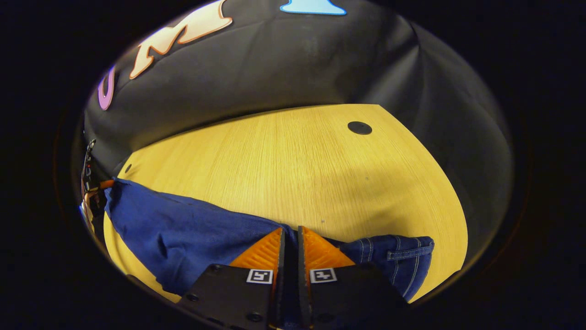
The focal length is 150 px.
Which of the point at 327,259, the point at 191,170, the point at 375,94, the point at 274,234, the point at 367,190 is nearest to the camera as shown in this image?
the point at 327,259

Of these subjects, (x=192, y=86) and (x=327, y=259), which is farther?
(x=192, y=86)

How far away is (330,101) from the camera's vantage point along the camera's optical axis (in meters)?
0.416

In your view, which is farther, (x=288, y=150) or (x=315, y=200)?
(x=288, y=150)

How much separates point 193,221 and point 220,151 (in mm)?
210

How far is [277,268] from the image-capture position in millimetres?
75

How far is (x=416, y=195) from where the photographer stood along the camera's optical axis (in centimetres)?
18.6

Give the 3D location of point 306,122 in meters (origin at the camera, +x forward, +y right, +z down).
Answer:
(0.362, 0.035, -0.135)

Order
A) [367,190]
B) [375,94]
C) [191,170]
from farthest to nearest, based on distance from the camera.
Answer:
[375,94] > [191,170] > [367,190]

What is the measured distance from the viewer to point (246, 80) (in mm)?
330

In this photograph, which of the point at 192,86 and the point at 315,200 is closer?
the point at 315,200

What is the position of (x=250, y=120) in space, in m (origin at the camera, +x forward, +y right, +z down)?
(0.405, -0.129, -0.164)

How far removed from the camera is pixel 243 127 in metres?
0.383

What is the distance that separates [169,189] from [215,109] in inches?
12.02

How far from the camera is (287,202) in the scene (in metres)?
0.216

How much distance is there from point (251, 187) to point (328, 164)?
14.3 centimetres

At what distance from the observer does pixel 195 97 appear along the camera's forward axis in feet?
1.088

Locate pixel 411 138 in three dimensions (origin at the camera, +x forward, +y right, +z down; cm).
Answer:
(28.6, 30.9, -8.9)

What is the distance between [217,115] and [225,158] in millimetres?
224

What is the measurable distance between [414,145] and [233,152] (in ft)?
1.423

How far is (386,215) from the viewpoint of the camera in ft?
0.581

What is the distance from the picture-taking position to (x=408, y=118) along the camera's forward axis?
45.7cm

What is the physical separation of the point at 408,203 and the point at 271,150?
11.22 inches
